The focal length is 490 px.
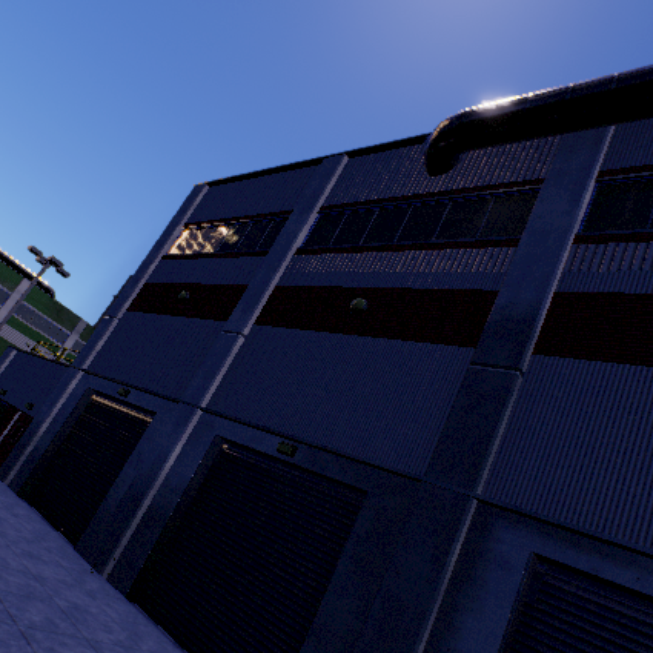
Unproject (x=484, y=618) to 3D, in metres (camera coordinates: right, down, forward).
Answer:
(2.38, 4.44, 7.28)

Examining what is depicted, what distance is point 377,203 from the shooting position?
49.8ft

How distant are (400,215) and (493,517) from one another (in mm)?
8920

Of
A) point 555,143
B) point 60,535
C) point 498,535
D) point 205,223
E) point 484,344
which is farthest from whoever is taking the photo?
point 205,223

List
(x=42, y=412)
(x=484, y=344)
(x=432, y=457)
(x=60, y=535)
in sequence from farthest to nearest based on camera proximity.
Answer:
(x=42, y=412), (x=60, y=535), (x=484, y=344), (x=432, y=457)

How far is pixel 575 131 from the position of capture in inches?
467

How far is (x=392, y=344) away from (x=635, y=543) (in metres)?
5.91

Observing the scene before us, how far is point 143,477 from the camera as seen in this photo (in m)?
12.8

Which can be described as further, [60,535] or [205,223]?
[205,223]

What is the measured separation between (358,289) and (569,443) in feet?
21.5

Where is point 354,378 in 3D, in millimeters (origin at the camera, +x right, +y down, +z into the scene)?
(610, 1256, 11470)

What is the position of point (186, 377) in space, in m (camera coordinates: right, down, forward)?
(-4.39, 1.61, 14.94)

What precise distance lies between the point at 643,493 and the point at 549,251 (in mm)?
5140

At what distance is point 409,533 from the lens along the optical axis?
839 centimetres

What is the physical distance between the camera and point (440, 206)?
13.8m

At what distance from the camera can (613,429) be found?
26.6 feet

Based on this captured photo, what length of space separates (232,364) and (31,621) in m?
8.19

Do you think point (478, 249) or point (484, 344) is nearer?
point (484, 344)

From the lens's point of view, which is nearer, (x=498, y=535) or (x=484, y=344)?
(x=498, y=535)

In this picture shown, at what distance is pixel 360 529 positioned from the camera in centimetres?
911

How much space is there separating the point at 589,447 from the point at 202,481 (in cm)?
888

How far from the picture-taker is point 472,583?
25.1 ft

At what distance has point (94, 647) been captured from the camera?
7.17m
